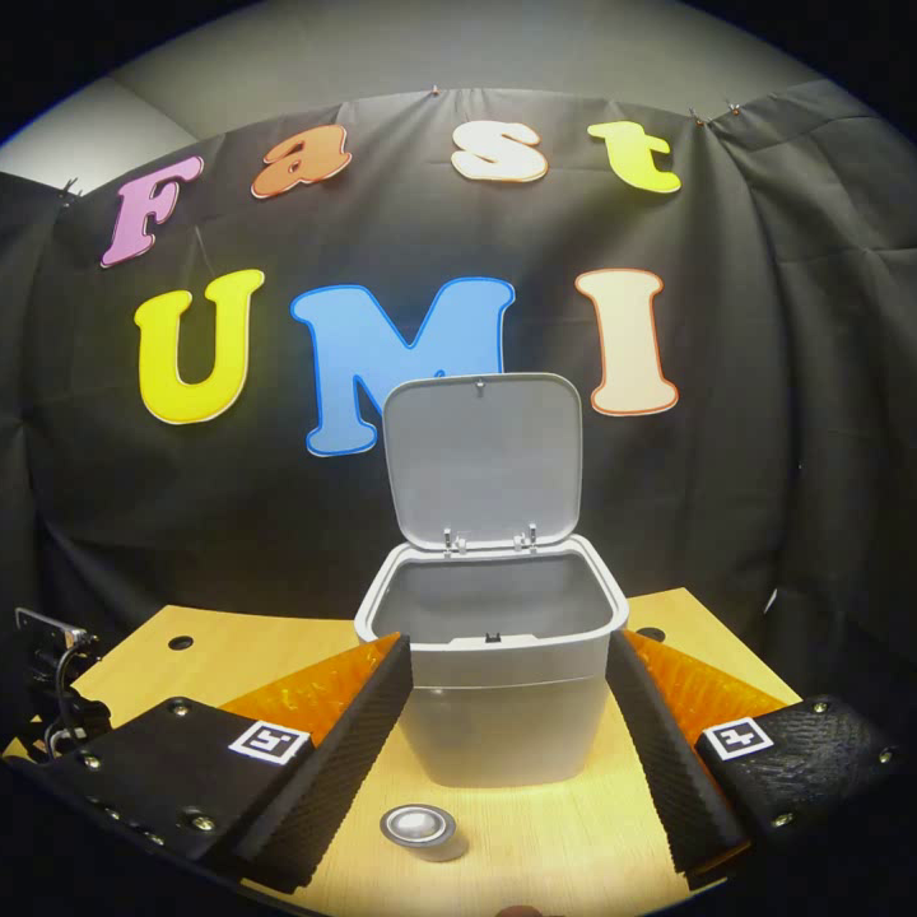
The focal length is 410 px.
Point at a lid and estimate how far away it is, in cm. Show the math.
Location: (479, 431)
Edges: (388, 467), (580, 455)
Size in the image = sqrt((580 - 388)^2 + (467 - 455)^2) = 192 px
True size ≈ 19.4 cm
Depth = focal length * true size / size in the image = 410 * 19.4 / 192 = 41.4 cm
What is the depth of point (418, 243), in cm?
58.6
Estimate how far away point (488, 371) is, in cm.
64.3
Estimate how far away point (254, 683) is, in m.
0.43
